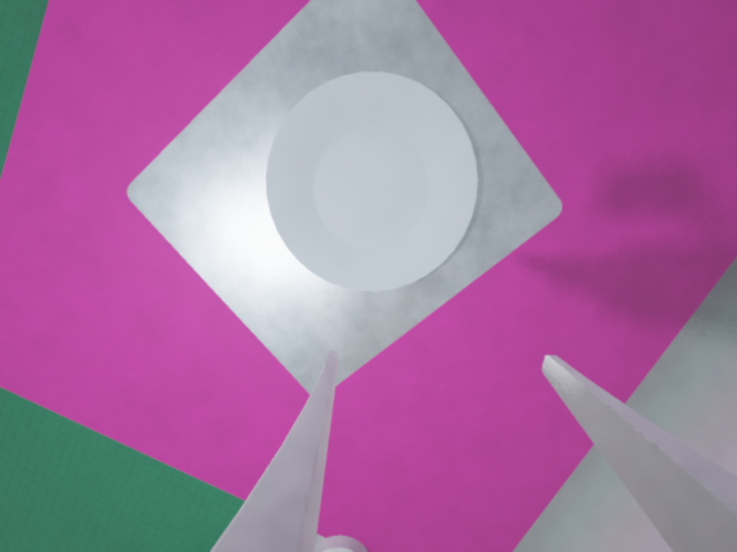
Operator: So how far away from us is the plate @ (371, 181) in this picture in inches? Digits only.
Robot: 14.2
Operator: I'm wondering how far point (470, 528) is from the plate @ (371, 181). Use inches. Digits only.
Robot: 20.7
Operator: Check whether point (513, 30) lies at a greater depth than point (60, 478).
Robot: no
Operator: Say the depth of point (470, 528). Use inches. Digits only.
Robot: 17.6
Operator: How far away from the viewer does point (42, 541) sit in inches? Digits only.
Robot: 57.7
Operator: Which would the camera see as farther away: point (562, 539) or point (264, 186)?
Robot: point (562, 539)
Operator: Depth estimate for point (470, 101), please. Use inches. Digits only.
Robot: 13.6
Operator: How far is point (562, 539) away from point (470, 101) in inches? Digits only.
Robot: 25.8
